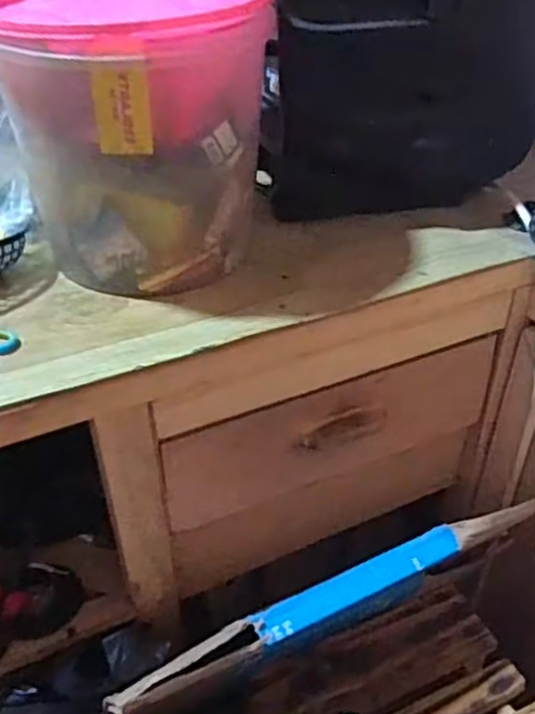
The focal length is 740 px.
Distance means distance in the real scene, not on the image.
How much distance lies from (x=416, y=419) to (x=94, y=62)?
0.514 m

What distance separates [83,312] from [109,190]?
0.116 m

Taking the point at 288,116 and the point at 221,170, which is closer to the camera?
the point at 221,170

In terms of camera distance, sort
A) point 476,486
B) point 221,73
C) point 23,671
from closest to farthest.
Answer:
1. point 221,73
2. point 23,671
3. point 476,486

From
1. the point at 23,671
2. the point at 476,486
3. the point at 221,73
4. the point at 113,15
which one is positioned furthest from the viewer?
the point at 476,486

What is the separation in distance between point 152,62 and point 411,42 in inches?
10.63

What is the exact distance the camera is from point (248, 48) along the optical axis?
2.123 ft

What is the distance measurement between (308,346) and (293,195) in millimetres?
207

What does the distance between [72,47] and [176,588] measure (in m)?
0.577

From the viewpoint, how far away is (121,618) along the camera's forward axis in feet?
2.694

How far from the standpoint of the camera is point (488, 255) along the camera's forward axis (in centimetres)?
79.5

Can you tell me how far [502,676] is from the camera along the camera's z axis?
847 mm

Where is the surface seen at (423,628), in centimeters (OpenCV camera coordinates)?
(19.3, 33.5, 89.0)

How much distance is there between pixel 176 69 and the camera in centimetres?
62.1

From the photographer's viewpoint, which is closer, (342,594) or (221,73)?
(221,73)

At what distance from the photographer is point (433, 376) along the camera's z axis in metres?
0.835

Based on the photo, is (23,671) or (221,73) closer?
(221,73)

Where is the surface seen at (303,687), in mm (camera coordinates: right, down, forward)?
(41, 382, 833)

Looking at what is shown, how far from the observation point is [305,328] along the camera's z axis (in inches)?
28.07

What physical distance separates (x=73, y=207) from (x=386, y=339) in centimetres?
32.9

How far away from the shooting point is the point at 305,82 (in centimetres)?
73.9

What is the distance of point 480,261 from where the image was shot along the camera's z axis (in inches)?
30.97

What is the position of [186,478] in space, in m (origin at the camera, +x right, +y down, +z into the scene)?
(-0.082, 0.124, 0.753)
